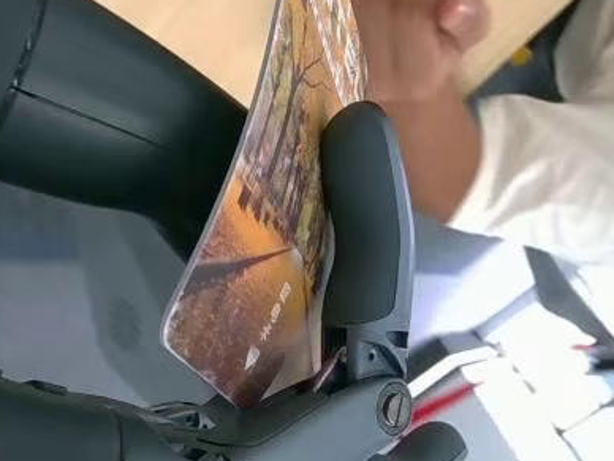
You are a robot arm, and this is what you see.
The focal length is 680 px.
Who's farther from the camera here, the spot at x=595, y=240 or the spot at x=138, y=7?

the spot at x=595, y=240

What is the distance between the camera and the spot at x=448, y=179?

approx. 23.6 inches

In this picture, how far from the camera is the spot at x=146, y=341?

approx. 48.1 inches

